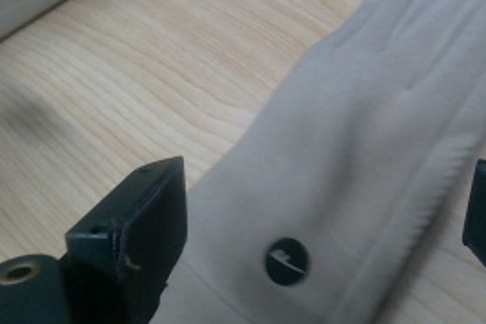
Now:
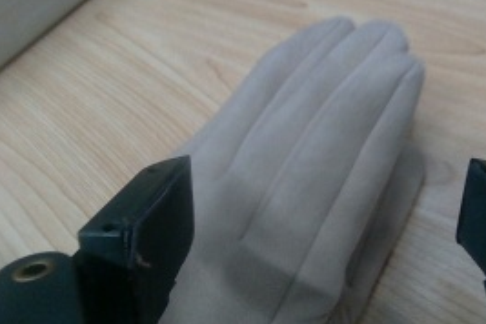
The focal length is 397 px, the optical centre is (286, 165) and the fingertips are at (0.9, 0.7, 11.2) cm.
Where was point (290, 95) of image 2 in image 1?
[411, 21]
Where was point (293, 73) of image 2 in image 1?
[412, 5]
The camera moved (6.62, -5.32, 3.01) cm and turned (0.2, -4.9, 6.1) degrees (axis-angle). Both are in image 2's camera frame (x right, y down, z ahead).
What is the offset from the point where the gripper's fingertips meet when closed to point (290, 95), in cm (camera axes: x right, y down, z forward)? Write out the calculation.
Same point in image 1: (411, 21)
Lens distortion: small
Without the rotation = (411, 21) rotated by (-0.2, 4.9, -6.1) degrees = (433, 4)
Disparity in x = 433 - 290 = 143 px
Pixels from centre = 433 - 286 = 147 px
Depth = (focal length · move right - pixels from centre · move ahead) / disparity = (397 · 6.62 - 147 · 3.01) / 143 = (2628.14 - 442.47) / 143 = 2185.67 / 143 = 15.3 cm
Right of the camera = (x - centre x) · depth / focal length = (290 - 286) · 15.3 / 397 = 0.2 cm
Down from the camera = (y - centre y) · depth / focal length = (95 - 165) · 15.3 / 397 = -2.7 cm
From the fingertips = (right, down, depth) - fingertips = (0.2, -2.7, 15.3) - (0.9, 0.7, 11.2) = (-0.7, -3.4, 4.1) cm
Between the fingers? no
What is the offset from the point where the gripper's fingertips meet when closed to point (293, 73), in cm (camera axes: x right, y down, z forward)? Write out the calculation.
Same point in image 1: (412, 5)
Lens distortion: small
Without the rotation = (412, 5) rotated by (-0.2, 4.9, -6.1) degrees = (432, -13)
Disparity in x = 432 - 293 = 139 px
Pixels from centre = 432 - 286 = 146 px
Depth = (focal length · move right - pixels from centre · move ahead) / disparity = (397 · 6.62 - 146 · 3.01) / 139 = (2628.14 - 439.46) / 139 = 2188.68 / 139 = 15.7 cm
Right of the camera = (x - centre x) · depth / focal length = (293 - 286) · 15.7 / 397 = 0.3 cm
Down from the camera = (y - centre y) · depth / focal length = (73 - 165) · 15.7 / 397 = -3.6 cm
From the fingertips = (right, down, depth) - fingertips = (0.3, -3.6, 15.7) - (0.9, 0.7, 11.2) = (-0.6, -4.3, 4.5) cm
Between the fingers? no
